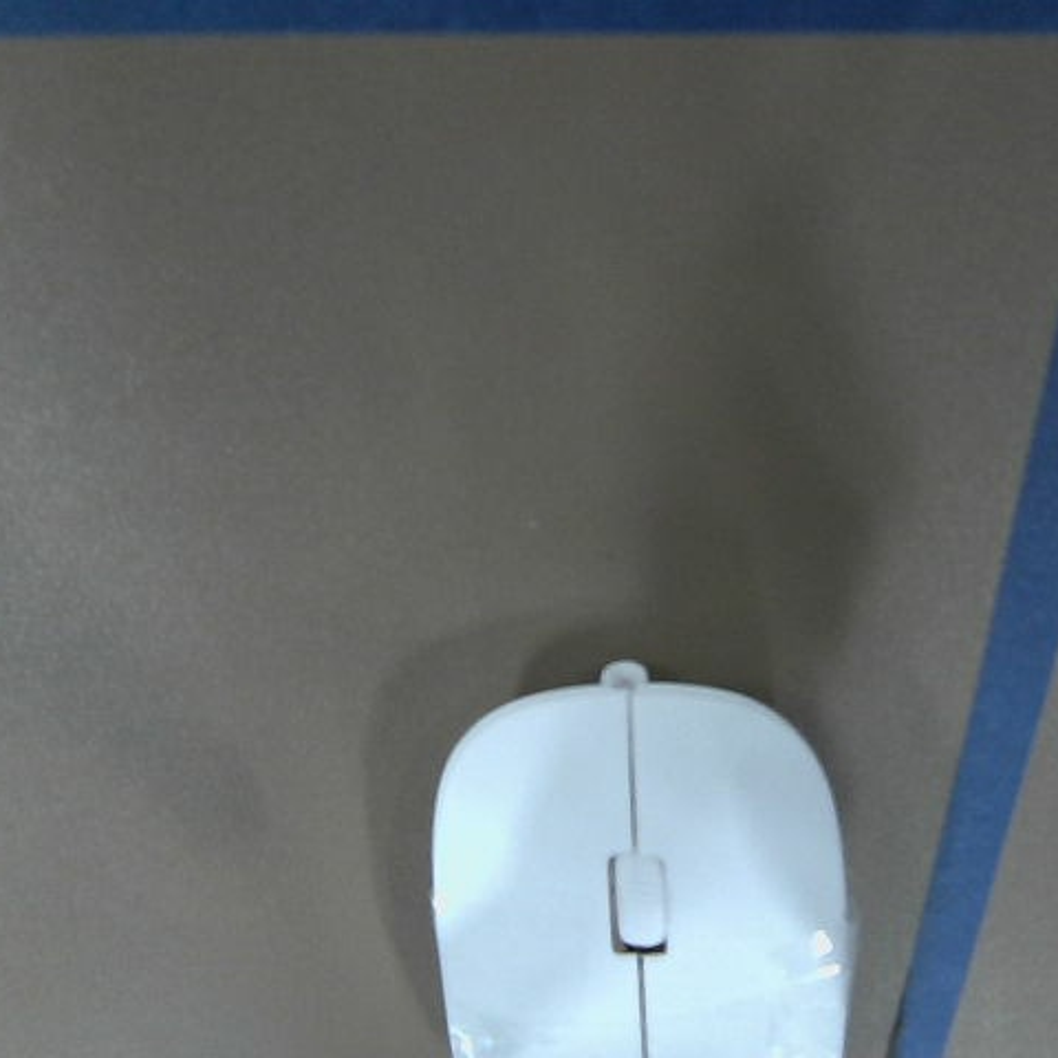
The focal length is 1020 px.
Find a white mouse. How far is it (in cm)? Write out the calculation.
Pixel: (642, 871)
Opposite edges: (433, 859), (843, 859)
Size in the image = 843 - 433 = 410 px
Actual size ≈ 5.5 cm
Distance = focal length * actual size / size in the image = 1020 * 5.5 / 410 = 13.7 cm
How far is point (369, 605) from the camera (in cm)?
14.0
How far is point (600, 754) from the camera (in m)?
0.13
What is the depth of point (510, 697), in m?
0.15
